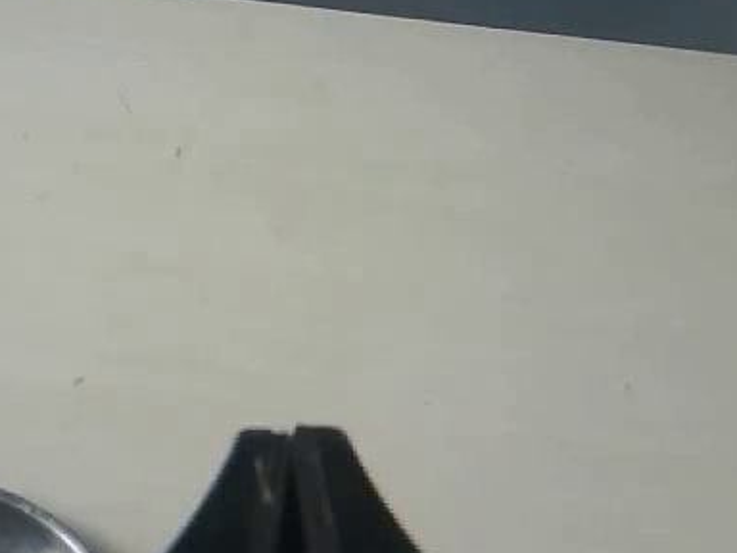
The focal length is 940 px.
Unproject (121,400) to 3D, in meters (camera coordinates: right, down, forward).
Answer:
(-0.110, 0.055, 0.419)

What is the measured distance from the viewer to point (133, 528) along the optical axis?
37.9 cm

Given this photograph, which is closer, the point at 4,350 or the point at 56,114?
the point at 4,350

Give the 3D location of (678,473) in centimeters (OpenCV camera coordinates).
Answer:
(13.8, 8.8, 44.1)

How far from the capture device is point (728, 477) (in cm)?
44.3

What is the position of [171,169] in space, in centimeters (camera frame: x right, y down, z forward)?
(-11.2, -6.0, 52.9)

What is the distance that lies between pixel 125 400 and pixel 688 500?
251 millimetres

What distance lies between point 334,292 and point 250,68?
0.20 meters

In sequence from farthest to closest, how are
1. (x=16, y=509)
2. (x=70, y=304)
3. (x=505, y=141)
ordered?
(x=505, y=141) > (x=70, y=304) > (x=16, y=509)

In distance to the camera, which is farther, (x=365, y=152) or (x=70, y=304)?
(x=365, y=152)

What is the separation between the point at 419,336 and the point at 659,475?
0.12 m

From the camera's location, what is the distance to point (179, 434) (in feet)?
1.35

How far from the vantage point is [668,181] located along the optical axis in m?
0.59

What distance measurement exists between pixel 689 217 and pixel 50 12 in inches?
16.73

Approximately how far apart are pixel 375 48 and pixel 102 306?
0.29 meters

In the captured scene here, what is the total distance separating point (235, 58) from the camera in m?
0.61

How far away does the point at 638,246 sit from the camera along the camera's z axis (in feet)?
1.78

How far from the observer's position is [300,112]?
1.909 feet

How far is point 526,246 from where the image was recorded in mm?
528

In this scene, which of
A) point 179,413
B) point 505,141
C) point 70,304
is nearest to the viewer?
point 179,413

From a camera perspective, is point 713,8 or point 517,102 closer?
point 517,102

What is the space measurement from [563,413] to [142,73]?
0.33m

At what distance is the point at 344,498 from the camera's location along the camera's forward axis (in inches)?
3.81
